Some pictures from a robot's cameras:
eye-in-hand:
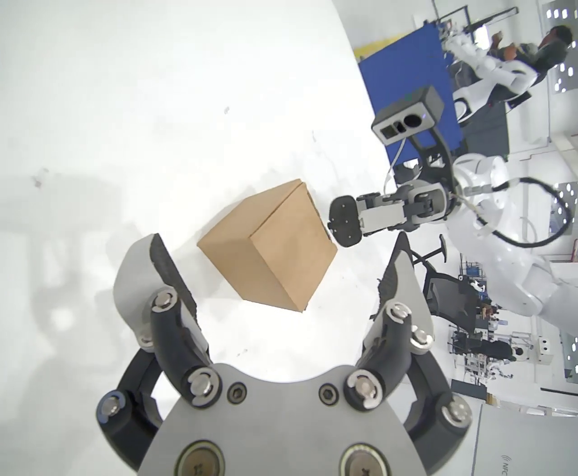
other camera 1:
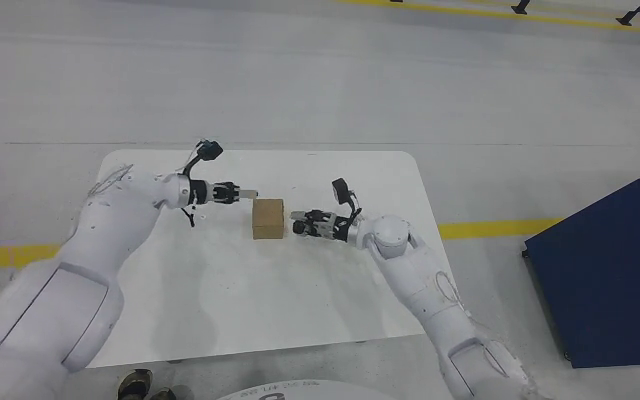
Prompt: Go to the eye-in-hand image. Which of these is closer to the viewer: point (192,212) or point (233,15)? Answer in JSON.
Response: {"answer": "point (192,212)"}

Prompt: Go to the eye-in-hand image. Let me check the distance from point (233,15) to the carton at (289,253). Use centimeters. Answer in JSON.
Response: {"answer_cm": 28.9}

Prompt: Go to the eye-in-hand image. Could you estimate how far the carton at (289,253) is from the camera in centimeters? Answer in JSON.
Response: {"answer_cm": 17.0}

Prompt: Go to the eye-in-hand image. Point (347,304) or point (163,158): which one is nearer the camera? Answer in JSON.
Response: {"answer": "point (163,158)"}

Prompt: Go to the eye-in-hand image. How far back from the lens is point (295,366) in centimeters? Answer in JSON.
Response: {"answer_cm": 28.7}

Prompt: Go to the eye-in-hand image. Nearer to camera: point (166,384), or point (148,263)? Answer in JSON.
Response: {"answer": "point (148,263)"}

